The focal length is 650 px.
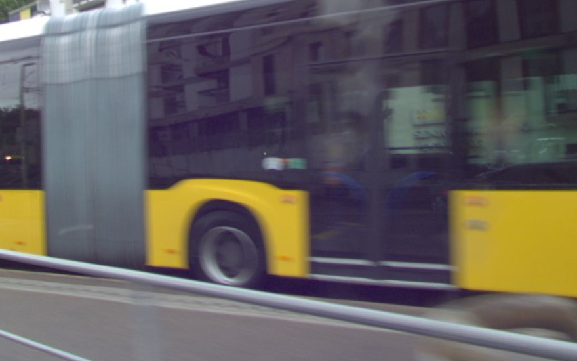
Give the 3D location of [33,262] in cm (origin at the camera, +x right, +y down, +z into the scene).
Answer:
(-371, 116, 925)

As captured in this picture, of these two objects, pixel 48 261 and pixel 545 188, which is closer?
pixel 545 188

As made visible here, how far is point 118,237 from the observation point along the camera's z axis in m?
7.46

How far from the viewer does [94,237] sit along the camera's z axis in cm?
766

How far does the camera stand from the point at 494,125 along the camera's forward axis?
800 centimetres

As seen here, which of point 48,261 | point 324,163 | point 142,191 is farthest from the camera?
point 48,261

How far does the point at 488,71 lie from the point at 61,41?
5.14 meters

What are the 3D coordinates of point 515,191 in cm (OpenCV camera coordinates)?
(184, 9, 559)

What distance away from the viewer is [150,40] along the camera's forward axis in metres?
7.31

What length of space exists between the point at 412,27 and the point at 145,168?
10.5ft

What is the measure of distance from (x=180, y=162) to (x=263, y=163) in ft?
3.21

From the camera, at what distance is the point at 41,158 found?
776 cm

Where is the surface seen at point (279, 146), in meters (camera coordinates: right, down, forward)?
(-0.10, -0.33, 6.50)

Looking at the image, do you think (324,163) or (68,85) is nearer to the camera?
(324,163)

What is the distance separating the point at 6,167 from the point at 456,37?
8.54 m

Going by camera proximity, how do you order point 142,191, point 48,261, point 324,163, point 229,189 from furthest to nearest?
1. point 48,261
2. point 142,191
3. point 229,189
4. point 324,163

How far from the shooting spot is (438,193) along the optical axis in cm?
579

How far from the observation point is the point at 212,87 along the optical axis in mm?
9443

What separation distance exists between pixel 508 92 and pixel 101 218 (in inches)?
197

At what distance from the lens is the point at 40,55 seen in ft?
25.5

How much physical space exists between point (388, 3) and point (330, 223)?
6.62 ft

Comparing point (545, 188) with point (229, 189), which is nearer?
point (545, 188)

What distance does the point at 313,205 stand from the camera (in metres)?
6.29
